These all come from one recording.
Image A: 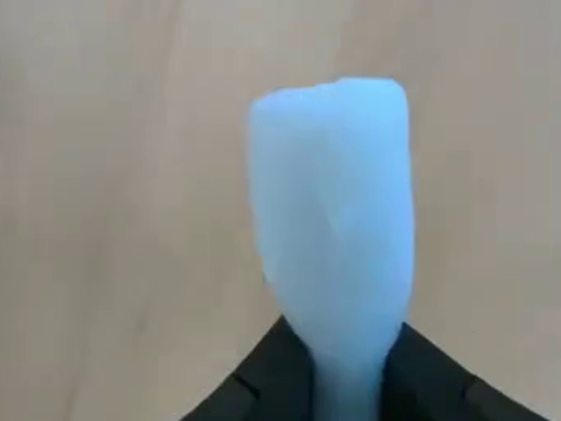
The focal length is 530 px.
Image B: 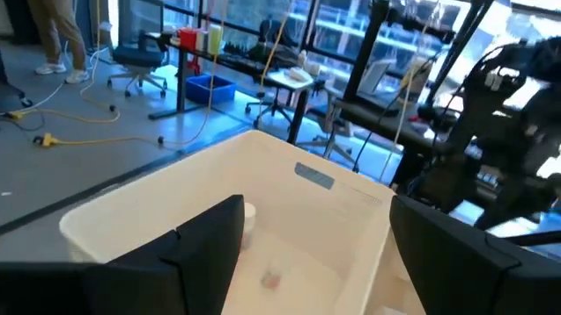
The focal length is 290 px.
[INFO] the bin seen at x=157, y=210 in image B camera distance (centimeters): 39.5
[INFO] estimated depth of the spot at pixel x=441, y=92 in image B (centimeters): 106.6
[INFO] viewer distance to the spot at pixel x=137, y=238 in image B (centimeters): 37.5
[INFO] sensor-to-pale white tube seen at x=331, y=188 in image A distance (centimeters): 8.8
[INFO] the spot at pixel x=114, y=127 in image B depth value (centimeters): 259.2
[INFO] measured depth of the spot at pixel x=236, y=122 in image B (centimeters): 328.9
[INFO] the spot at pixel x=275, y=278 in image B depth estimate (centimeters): 52.9
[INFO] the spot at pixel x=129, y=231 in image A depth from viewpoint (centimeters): 15.0
